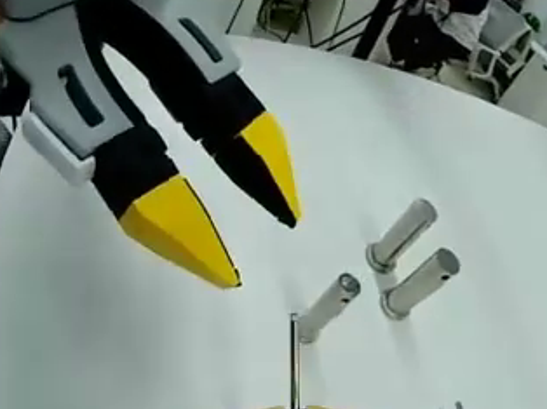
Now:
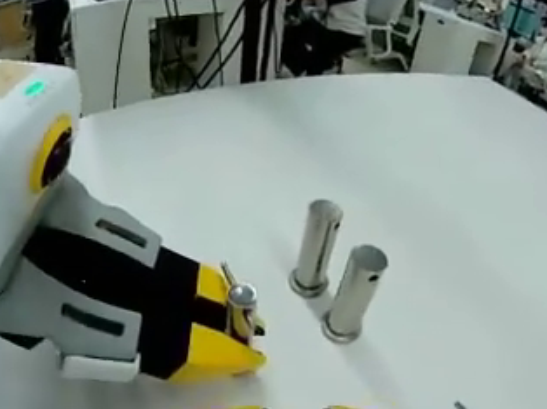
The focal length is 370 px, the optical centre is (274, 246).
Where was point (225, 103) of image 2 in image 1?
[345, 73]
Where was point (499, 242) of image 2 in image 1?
[531, 292]
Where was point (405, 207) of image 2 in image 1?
[469, 230]
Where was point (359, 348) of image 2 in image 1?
[404, 328]
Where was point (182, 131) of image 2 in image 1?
[302, 83]
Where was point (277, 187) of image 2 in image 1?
[375, 168]
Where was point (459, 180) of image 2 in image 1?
[518, 225]
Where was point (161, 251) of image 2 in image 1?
moved
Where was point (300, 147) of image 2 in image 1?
[401, 140]
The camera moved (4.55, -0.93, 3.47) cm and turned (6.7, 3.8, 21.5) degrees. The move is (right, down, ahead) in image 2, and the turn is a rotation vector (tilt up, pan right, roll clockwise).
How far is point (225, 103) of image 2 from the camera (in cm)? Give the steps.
Match in image 1: (345, 73)
Lens distortion: too large to triangulate
Depth by eye: about 44.9 cm
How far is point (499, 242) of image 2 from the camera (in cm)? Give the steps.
Match in image 1: (531, 292)
Lens distortion: too large to triangulate
Depth by eye: about 30.4 cm
